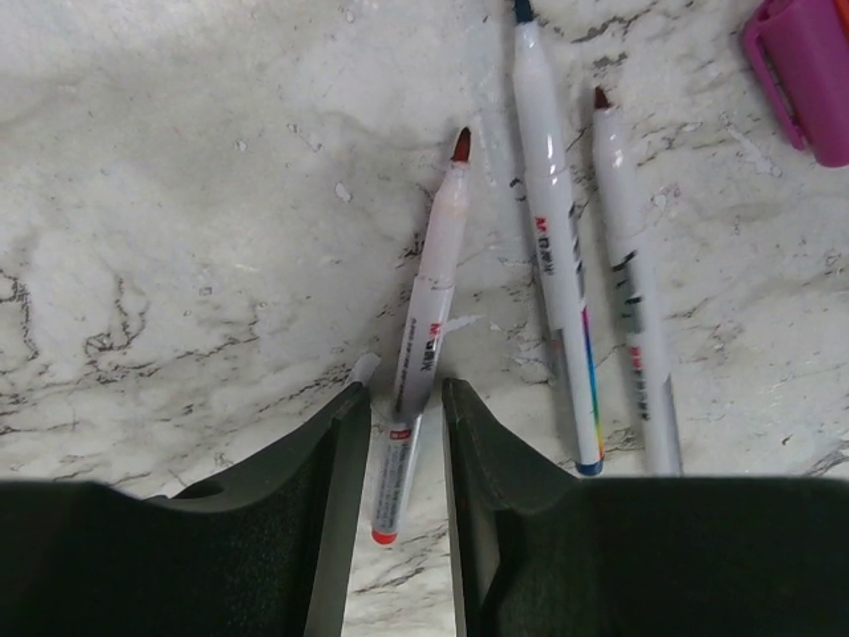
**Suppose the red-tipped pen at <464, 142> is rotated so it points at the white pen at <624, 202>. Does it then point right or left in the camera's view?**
right

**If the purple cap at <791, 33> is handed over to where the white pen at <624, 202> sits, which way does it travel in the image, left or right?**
left

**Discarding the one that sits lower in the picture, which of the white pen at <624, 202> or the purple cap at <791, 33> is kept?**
the purple cap

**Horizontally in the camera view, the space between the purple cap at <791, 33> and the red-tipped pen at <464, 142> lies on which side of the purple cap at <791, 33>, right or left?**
left

